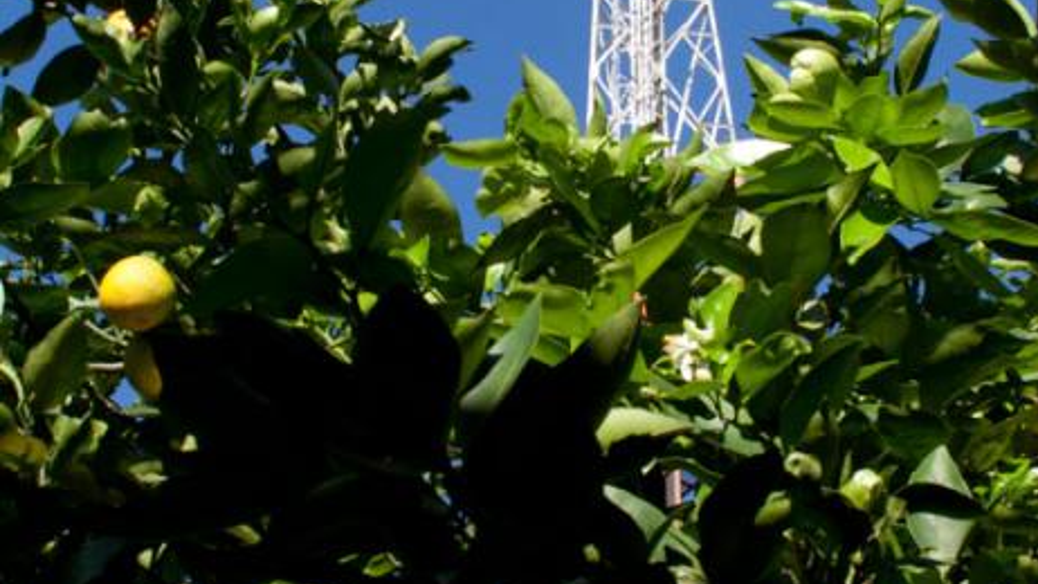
What's the distance from my viewpoint to the green leaf at (380,171), in meters? Leave out the unit. -> 1.52
